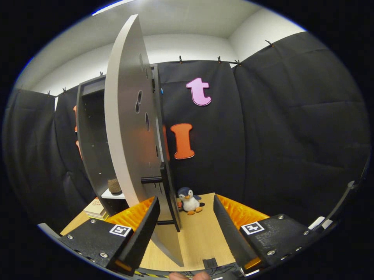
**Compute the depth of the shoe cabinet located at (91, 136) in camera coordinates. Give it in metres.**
In this image, the depth of the shoe cabinet located at (91, 136) is roughly 0.501 metres.

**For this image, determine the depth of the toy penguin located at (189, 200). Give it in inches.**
Seen from the camera, the toy penguin located at (189, 200) lies at a depth of 29.5 inches.

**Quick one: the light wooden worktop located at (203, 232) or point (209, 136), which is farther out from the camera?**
When point (209, 136) and the light wooden worktop located at (203, 232) are compared by camera distance, the farther is point (209, 136).

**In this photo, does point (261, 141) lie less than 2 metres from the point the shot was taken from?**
yes

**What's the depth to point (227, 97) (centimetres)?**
In this image, the depth of point (227, 97) is roughly 91.6 centimetres.

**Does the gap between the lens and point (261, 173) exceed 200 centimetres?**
no

